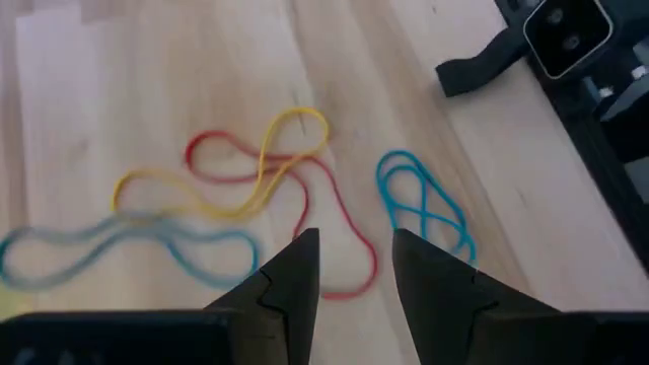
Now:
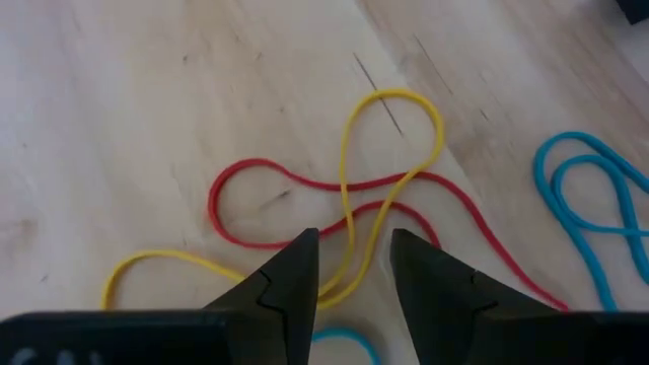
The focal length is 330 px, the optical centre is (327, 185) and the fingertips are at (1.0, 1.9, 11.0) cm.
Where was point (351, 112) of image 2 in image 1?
[278, 115]
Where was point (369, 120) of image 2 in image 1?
[288, 122]
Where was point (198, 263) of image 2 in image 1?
[173, 181]
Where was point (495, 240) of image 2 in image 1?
[342, 202]
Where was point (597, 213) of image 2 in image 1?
[407, 200]
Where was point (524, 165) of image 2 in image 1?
[371, 165]
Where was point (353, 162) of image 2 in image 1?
[272, 143]
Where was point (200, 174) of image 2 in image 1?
[186, 134]
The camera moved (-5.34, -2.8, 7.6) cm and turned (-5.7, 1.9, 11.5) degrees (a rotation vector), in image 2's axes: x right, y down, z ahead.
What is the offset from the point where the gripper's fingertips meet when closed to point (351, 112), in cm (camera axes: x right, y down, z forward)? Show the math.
Same point in image 1: (278, 115)
Lens distortion: small
Corrected for the turn = (278, 115) rotated by (5.7, -1.9, -11.5) degrees = (249, 92)
Shift in x = 249 - 351 = -102 px
Pixels from centre = 249 - 327 = -78 px
Depth = (focal length × move right - pixels from centre × move ahead) / shift = (330 × (-5.34) - (-78) × 7.6) / (-102) = (-1762.2 - (-592.8)) / (-102) = -1169.4 / (-102) = 11.5 cm
Right of the camera = (x - centre x) × depth / focal length = (351 - 327) × 11.5 / 330 = 0.8 cm
Down from the camera = (y - centre y) × depth / focal length = (112 - 185) × 11.5 / 330 = -2.5 cm
Offset = (right, down, depth) - fingertips = (0.8, -2.5, 11.5) - (1.0, 1.9, 11.0) = (-0.2, -4.4, 0.5) cm
Between the fingers? no
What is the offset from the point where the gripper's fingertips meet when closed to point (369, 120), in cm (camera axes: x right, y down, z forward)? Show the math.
Same point in image 1: (288, 122)
Lens distortion: small
Corrected for the turn = (288, 122) rotated by (5.7, -1.9, -11.5) degrees = (260, 98)
Shift in x = 260 - 369 = -109 px
Pixels from centre = 260 - 327 = -67 px
Depth = (focal length × move right - pixels from centre × move ahead) / shift = (330 × (-5.34) - (-67) × 7.6) / (-109) = (-1762.2 - (-509.2)) / (-109) = -1253 / (-109) = 11.5 cm
Right of the camera = (x - centre x) × depth / focal length = (369 - 327) × 11.5 / 330 = 1.5 cm
Down from the camera = (y - centre y) × depth / focal length = (120 - 185) × 11.5 / 330 = -2.3 cm
Offset = (right, down, depth) - fingertips = (1.5, -2.3, 11.5) - (1.0, 1.9, 11.0) = (0.5, -4.2, 0.5) cm
Between the fingers? no
